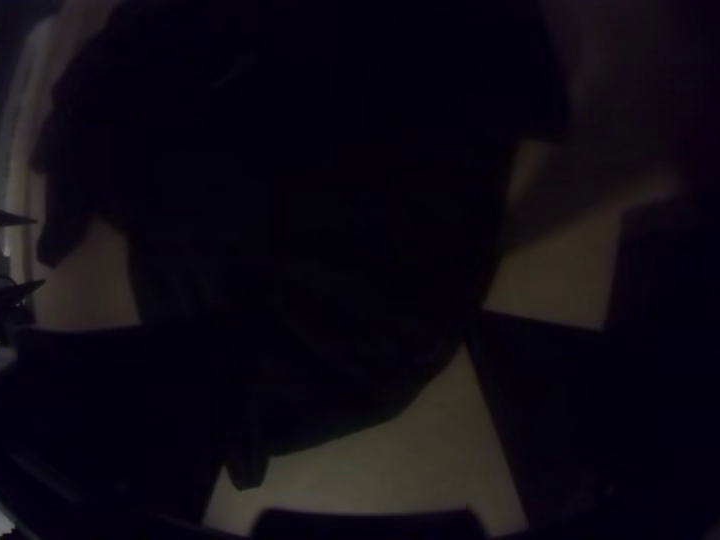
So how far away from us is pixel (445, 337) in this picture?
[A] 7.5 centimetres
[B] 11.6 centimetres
B
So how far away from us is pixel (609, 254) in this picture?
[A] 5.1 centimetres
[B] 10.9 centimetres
B
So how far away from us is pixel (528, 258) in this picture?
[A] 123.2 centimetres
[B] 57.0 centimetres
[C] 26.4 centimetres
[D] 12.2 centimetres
D
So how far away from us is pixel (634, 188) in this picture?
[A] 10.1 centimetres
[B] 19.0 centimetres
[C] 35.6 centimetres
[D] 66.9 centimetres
A
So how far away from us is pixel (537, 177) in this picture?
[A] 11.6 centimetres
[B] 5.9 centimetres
A
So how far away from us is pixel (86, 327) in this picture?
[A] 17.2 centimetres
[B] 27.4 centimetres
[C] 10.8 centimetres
B
